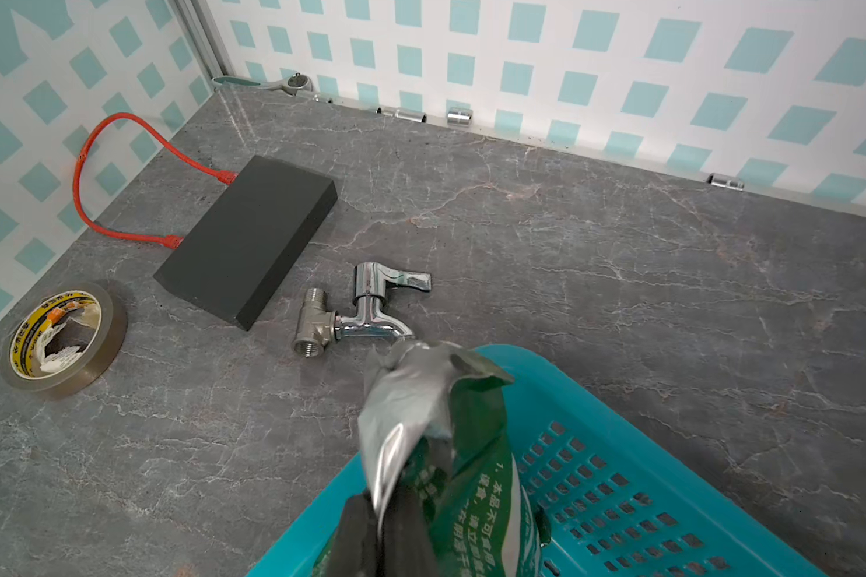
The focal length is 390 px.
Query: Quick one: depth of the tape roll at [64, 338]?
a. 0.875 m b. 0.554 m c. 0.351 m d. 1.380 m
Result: c
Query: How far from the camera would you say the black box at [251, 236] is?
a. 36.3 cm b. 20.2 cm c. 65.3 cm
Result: a
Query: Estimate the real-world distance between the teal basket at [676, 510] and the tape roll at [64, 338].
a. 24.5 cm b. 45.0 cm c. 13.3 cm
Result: b
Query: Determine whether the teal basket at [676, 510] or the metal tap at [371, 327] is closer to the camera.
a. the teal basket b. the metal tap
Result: a
